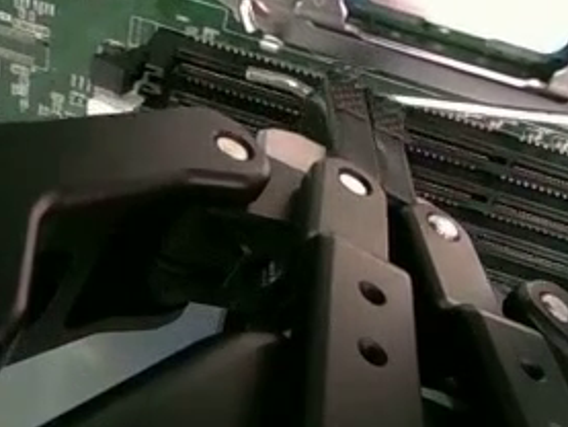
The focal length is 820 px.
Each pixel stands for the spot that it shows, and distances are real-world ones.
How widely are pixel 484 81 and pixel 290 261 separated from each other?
0.069 m

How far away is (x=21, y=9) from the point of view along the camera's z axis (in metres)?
0.172

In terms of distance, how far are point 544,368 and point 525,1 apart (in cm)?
7.1

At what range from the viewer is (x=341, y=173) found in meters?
0.120

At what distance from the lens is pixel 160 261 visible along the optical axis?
0.108 metres

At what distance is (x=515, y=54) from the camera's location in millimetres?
150

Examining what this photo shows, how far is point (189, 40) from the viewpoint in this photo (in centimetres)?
16.5

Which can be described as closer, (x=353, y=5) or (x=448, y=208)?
(x=353, y=5)

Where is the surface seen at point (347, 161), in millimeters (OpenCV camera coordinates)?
(10, -8, 128)

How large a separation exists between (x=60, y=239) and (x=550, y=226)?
11.7cm

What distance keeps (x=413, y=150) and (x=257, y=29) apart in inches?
1.61

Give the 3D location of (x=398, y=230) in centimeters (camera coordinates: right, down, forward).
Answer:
(1.7, 0.3, 12.4)

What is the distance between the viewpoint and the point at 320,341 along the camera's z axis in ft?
0.268

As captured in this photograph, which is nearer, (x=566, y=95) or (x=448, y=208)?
(x=566, y=95)

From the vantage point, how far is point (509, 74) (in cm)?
15.0

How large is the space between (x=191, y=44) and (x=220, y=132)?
57 mm

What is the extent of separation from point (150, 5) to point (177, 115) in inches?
2.41

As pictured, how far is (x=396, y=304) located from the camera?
0.094 metres

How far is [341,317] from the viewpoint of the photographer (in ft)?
0.282

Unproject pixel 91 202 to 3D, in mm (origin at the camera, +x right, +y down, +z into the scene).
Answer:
(-21, -1, 91)
